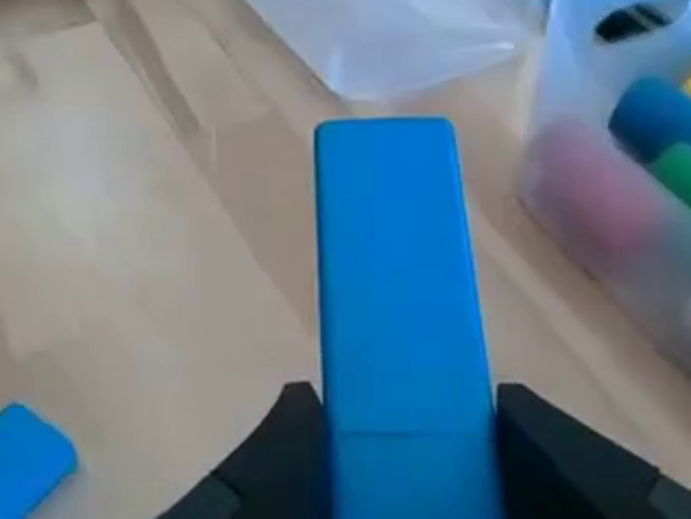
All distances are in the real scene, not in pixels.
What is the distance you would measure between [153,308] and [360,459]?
18.0 cm

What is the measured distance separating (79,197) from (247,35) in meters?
0.139

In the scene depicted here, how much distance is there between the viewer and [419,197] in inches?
4.50

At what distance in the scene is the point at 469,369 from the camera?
0.329ft

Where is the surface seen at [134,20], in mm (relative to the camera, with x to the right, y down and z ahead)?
(-112, -126, 382)

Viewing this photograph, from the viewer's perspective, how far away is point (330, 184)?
0.379 ft

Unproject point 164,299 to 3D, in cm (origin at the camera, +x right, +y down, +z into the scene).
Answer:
(-6.7, 1.5, 26.1)

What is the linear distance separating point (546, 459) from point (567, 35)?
0.228 metres

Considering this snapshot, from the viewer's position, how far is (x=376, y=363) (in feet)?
0.329

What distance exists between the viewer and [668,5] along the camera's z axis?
0.312m

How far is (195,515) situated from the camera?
2.54 inches

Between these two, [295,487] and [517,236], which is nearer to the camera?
[295,487]

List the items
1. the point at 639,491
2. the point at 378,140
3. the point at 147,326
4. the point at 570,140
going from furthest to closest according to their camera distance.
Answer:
the point at 570,140 > the point at 147,326 > the point at 378,140 > the point at 639,491

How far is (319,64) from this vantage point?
0.355m

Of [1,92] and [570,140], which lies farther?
[1,92]

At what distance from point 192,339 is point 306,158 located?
0.352ft

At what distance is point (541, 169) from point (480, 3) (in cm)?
10.4

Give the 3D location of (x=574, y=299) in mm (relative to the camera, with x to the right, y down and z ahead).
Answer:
(89, 16, 276)

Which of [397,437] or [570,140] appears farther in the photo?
[570,140]

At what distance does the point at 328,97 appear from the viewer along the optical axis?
350 mm

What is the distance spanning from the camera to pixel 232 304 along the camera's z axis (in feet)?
0.861

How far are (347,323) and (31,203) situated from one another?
227mm

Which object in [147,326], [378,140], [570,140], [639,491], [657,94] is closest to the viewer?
[639,491]
